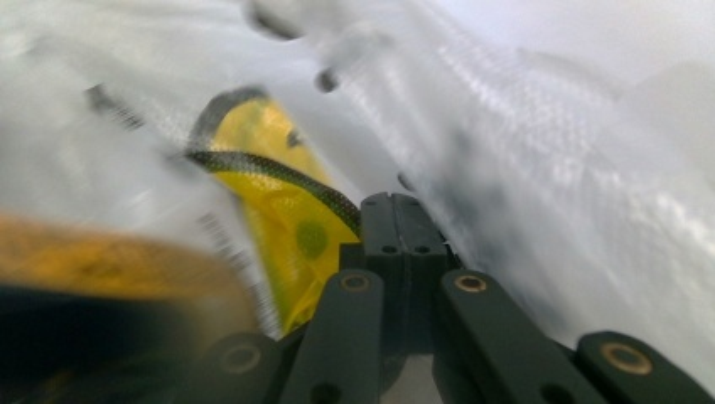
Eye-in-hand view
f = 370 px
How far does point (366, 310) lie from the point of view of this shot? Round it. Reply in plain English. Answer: Roughly 6 centimetres.
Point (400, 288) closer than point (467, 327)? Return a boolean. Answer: false
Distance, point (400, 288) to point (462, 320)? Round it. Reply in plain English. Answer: About 2 centimetres, straight-line.
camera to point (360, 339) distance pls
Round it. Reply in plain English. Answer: 6 centimetres from the camera.
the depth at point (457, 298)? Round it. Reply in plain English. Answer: Estimated at 7 centimetres.
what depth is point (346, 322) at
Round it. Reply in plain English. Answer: The camera is 6 centimetres from point (346, 322).
